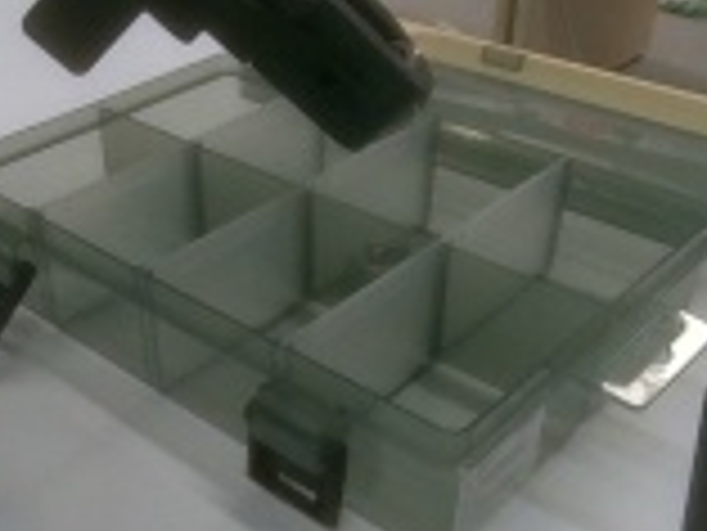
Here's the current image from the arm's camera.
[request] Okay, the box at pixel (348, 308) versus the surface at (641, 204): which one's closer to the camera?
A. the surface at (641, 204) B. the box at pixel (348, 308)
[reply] B
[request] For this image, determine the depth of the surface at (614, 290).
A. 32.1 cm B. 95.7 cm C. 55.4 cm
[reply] A
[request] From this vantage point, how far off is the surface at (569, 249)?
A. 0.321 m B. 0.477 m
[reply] A
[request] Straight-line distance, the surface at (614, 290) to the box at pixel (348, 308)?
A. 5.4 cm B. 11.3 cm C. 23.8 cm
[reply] B
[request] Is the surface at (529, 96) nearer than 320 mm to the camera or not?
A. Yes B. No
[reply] B
